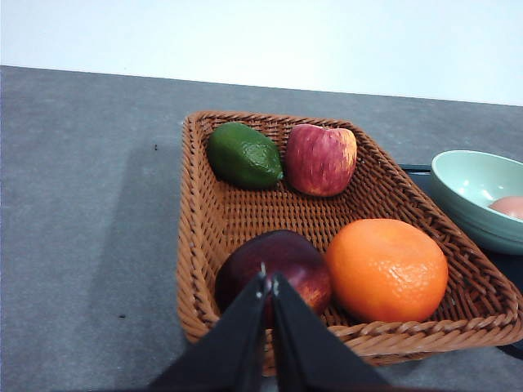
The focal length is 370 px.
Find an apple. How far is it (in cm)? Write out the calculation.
Position in the image: (321, 159)
Endpoints: (284, 157), (356, 165)
Apparent span = √((356 − 284)² + (165 − 157)²) = 72 px
Real span ≈ 6.9 cm
Depth = focal length × real span / apparent span = 370 × 6.9 / 72 = 35.5 cm
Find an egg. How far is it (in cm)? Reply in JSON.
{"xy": [509, 206], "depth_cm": 36.5}
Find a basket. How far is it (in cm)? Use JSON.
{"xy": [204, 237], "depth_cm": 23.7}
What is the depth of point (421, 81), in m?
0.773
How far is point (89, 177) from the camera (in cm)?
37.5
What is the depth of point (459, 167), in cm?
41.0
